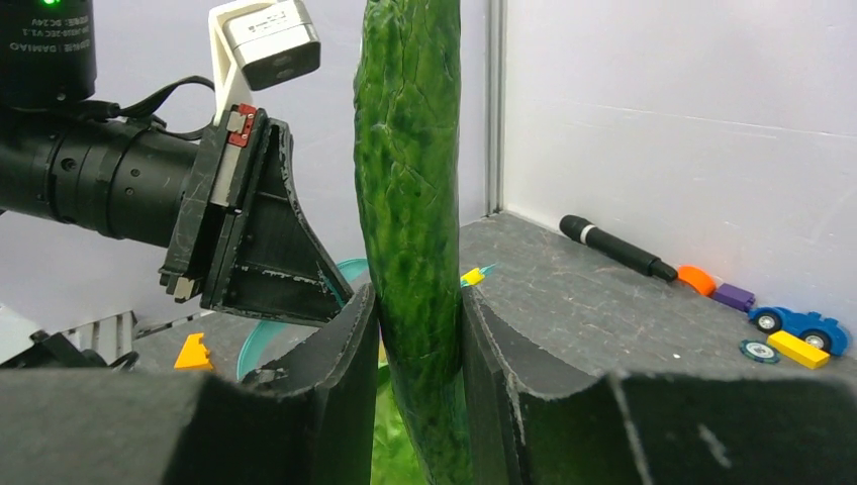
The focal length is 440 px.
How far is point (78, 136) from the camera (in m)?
0.194
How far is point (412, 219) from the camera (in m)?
0.112
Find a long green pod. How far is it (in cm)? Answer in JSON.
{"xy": [408, 71], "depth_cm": 9.9}
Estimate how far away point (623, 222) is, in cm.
74.2
